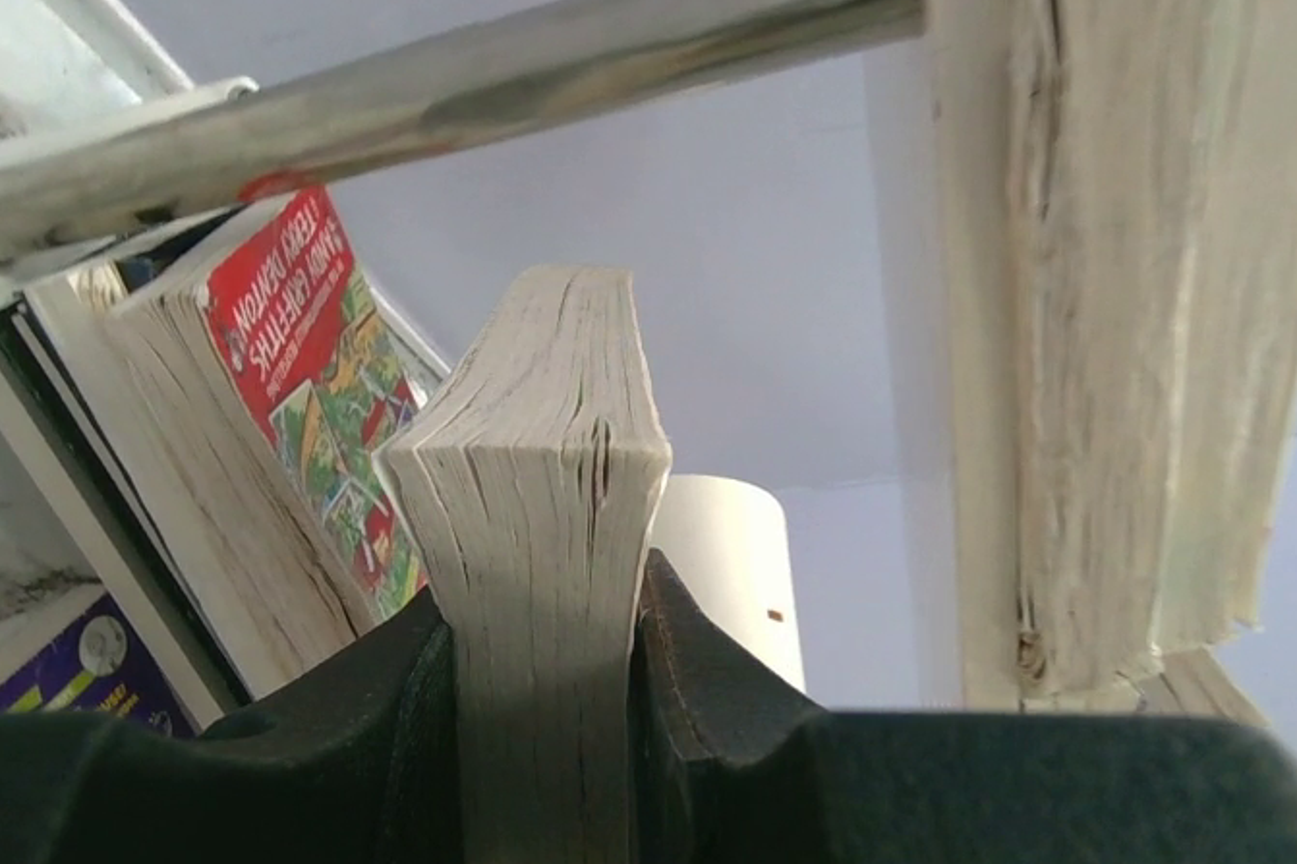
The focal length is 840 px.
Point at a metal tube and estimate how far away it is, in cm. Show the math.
Pixel: (561, 62)
Opposite edges: (415, 44), (442, 152)
Apparent span = sqrt((442 - 415)^2 + (152 - 44)^2) = 111 px
Physical span ≈ 2.5 cm
Distance from the camera = focal length * physical span / apparent span = 840 * 2.5 / 111 = 18.9 cm
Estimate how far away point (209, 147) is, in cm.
21.6
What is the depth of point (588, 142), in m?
0.492
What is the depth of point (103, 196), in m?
0.227
